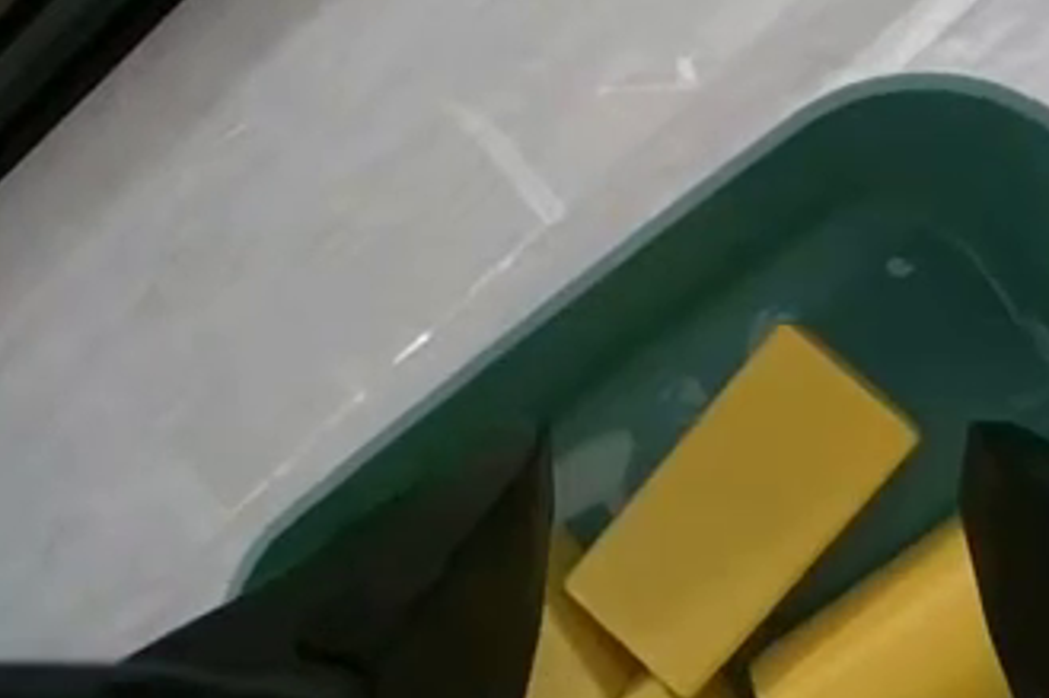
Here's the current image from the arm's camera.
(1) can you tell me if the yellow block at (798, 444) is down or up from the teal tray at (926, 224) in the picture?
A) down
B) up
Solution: A)
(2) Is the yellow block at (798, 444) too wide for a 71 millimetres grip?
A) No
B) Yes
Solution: A)
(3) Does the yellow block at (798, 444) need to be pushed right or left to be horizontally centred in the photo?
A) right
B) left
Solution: B)
